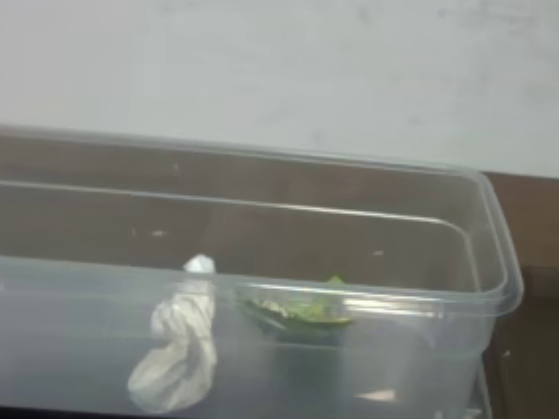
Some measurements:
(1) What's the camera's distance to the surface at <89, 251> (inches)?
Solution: About 16.0 in
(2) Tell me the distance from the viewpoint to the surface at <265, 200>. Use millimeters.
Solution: About 376 mm
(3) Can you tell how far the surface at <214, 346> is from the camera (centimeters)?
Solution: About 26.5 cm
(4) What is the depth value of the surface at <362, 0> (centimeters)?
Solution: About 55.4 cm
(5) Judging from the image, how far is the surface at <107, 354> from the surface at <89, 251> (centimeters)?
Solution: About 14.4 cm
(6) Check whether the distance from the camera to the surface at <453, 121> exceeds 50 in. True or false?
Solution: False
